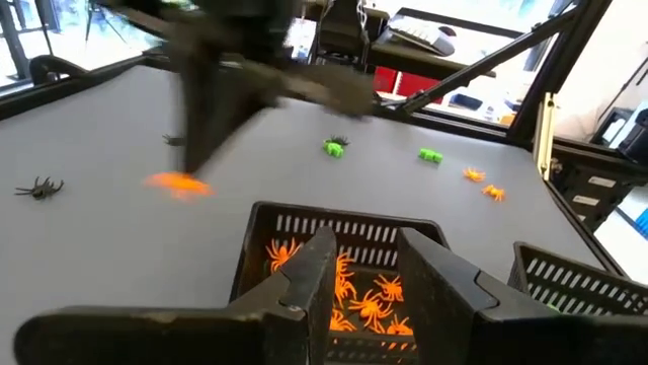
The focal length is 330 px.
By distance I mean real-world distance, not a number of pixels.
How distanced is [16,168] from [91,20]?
3640 mm

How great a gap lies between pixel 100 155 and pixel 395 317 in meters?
0.36

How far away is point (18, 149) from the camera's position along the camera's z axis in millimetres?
351

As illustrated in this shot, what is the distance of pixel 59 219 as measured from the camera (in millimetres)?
282

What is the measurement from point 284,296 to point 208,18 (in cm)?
16.4

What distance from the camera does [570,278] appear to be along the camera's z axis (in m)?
0.27

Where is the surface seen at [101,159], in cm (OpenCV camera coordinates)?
(-25.1, -2.9, 36.2)

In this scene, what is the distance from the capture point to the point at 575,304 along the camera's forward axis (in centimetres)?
27.9

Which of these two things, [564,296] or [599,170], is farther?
[599,170]

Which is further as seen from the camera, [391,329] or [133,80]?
[133,80]

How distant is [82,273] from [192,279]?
79 mm

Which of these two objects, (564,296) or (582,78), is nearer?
(564,296)

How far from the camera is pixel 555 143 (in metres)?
0.62

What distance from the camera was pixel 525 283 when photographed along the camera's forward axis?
243 millimetres

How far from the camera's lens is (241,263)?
210mm

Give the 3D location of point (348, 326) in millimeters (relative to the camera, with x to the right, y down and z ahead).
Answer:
(16, 105, 243)

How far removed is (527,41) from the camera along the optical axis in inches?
20.49
